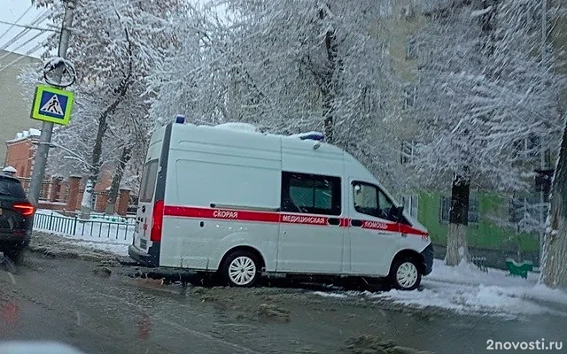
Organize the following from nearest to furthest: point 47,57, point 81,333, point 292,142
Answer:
point 81,333
point 292,142
point 47,57

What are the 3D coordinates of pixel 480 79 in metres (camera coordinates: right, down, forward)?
(4.29, -2.13, 13.24)

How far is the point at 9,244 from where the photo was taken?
36.9 ft

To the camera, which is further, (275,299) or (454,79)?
(454,79)

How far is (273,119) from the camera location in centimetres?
1645

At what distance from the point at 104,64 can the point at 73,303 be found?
17225 mm

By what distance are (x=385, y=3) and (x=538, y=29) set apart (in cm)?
391

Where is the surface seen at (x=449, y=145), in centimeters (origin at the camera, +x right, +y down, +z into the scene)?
(420, -80, 1541)

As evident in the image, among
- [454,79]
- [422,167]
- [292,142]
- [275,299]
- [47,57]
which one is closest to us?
[275,299]

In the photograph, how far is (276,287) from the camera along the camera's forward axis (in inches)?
443

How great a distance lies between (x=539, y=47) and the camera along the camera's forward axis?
1389 centimetres

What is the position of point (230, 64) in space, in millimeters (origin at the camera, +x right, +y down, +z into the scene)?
(-1430, -3065, 16516)

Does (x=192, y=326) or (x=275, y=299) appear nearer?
(x=192, y=326)

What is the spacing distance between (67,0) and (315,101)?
6714 millimetres

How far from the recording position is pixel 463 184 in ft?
54.6

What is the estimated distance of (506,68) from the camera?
13906mm

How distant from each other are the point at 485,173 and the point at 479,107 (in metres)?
3.02

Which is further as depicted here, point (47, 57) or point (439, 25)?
point (47, 57)

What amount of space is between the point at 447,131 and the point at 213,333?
10214 millimetres

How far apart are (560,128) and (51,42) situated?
18873 millimetres

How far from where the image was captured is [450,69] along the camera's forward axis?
14805mm

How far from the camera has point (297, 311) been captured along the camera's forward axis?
877 cm

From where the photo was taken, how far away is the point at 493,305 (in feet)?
32.4
